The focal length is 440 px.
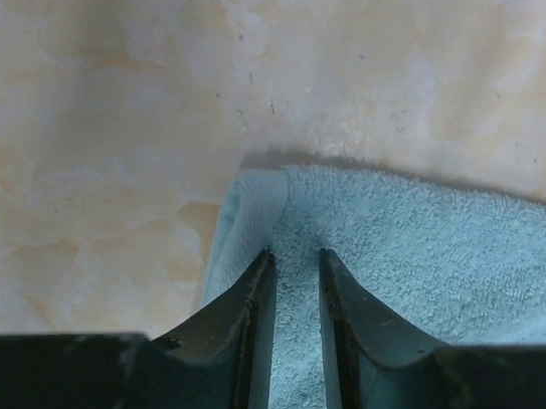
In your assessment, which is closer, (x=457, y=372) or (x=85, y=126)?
(x=457, y=372)

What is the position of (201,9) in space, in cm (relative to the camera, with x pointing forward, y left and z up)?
(12.0, 1.9, 5.4)

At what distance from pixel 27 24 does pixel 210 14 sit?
4.7 centimetres

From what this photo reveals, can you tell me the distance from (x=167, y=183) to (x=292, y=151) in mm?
40

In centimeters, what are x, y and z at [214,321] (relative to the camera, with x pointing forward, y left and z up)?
(8.8, 1.2, -2.3)

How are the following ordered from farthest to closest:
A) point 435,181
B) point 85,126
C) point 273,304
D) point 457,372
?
point 435,181
point 85,126
point 273,304
point 457,372

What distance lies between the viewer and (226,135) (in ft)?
0.440

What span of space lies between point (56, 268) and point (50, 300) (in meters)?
0.012

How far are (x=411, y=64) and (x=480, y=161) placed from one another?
0.151 feet

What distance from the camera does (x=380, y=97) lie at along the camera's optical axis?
13.9 cm

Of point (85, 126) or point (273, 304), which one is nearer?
point (273, 304)

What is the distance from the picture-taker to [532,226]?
0.166 metres

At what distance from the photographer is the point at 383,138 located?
0.144 m

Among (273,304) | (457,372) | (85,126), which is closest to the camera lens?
(457,372)

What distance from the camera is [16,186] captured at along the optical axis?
0.128m

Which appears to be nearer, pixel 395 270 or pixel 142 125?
pixel 142 125

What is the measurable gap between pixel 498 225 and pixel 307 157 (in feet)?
0.271

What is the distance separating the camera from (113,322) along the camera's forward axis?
15.0 cm

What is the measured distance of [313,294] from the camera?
10.2cm

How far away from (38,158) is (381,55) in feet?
0.348

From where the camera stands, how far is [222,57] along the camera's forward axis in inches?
4.95

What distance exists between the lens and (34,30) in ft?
0.377

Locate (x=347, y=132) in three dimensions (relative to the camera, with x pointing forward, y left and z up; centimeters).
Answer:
(14.1, -2.4, 2.4)
